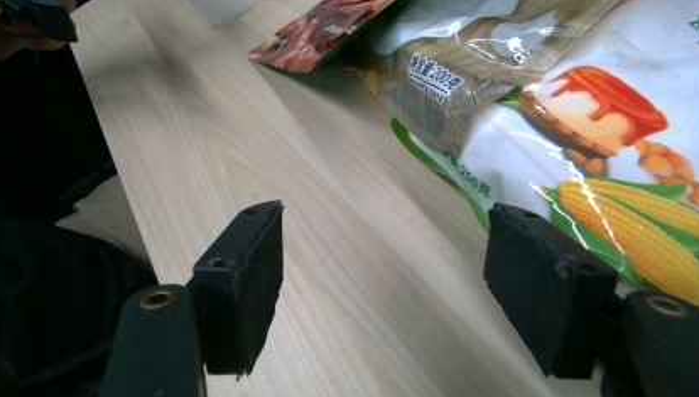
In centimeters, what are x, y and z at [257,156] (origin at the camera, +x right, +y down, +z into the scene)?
(-5.8, -2.7, 23.1)

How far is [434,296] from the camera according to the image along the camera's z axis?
153 millimetres

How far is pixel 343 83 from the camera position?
24.3cm

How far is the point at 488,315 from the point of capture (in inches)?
5.61

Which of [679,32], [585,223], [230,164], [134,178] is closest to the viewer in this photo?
[585,223]

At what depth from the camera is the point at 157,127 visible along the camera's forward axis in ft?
0.927

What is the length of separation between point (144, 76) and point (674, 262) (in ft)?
1.255

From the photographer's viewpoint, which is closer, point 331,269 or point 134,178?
point 331,269

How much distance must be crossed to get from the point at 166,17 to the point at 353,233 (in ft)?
1.168

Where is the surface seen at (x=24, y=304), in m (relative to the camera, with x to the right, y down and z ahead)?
(-0.215, 0.071, 0.242)

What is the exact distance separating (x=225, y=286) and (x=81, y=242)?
34.6 centimetres

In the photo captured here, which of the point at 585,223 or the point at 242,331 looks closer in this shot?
the point at 242,331

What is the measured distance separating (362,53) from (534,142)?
0.126m

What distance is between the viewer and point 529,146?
0.413ft

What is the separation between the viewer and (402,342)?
0.147 meters

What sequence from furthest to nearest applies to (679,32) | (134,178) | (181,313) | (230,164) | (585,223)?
(134,178)
(230,164)
(679,32)
(585,223)
(181,313)

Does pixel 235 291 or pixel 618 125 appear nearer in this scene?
pixel 235 291

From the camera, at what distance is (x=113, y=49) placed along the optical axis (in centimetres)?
38.5

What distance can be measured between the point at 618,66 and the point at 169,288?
6.18 inches

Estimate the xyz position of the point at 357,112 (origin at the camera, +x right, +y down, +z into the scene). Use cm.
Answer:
(0.5, -5.3, 22.5)

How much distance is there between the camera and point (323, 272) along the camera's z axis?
17.4 cm

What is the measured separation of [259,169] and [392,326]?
12.4 centimetres

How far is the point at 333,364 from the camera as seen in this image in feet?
0.494
